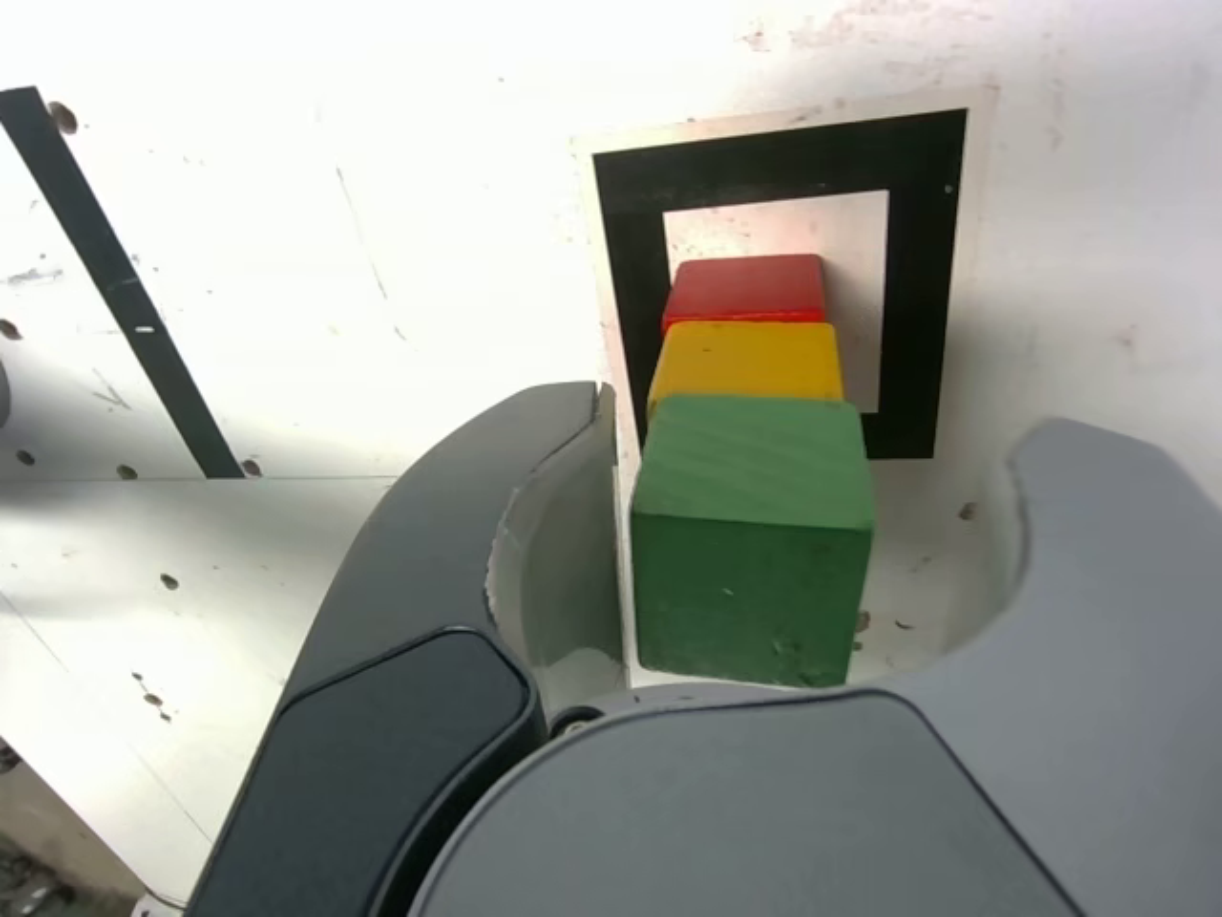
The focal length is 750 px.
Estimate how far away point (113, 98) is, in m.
0.225
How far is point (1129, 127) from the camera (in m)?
0.181
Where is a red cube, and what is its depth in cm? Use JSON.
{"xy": [774, 287], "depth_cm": 19.6}
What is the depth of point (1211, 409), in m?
0.216
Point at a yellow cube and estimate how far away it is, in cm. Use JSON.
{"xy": [711, 358], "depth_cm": 16.8}
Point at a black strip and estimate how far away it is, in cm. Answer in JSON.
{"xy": [155, 348], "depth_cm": 27.9}
